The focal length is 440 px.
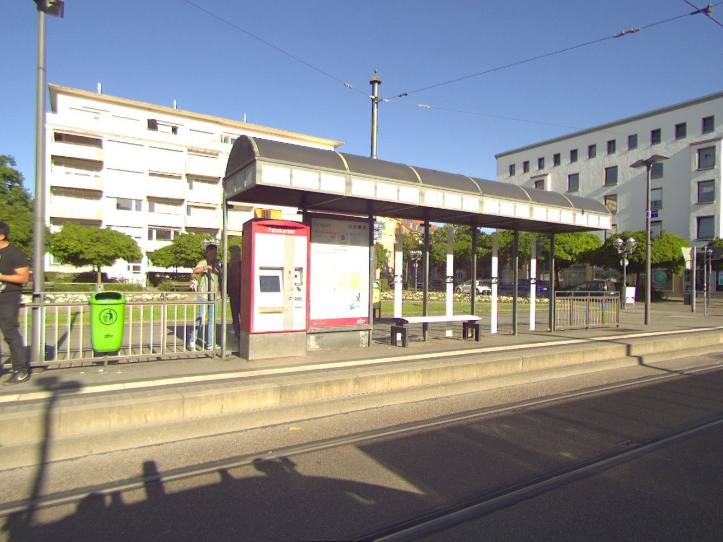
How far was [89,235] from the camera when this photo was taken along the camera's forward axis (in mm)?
28918

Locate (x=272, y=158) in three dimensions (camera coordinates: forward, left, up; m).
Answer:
(5.44, 1.10, 1.33)

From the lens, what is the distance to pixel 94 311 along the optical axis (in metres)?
5.25

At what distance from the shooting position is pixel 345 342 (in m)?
7.59

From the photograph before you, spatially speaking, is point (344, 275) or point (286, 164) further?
point (344, 275)

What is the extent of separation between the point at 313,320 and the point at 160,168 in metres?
45.6

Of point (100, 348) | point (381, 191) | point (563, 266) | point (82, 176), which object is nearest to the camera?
point (100, 348)

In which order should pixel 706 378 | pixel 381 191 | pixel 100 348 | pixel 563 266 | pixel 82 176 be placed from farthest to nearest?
1. pixel 563 266
2. pixel 82 176
3. pixel 706 378
4. pixel 381 191
5. pixel 100 348

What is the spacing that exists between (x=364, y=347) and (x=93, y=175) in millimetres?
43885

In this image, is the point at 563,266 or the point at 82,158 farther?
the point at 563,266

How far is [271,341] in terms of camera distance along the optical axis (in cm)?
636

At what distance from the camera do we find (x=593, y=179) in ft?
167

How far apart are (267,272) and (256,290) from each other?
0.31 m

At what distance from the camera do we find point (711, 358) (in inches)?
345

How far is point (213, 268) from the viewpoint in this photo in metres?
7.50

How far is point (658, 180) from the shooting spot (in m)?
45.6

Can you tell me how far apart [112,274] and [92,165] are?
13.4m

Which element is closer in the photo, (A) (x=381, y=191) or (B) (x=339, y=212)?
(A) (x=381, y=191)

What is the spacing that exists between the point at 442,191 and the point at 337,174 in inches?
77.3

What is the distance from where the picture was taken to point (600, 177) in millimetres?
50307

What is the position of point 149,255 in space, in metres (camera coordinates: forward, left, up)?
(39.88, 19.49, 1.32)

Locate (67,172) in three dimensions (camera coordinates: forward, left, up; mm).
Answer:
(40405, 27559, 8872)

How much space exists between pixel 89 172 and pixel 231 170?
45239 mm
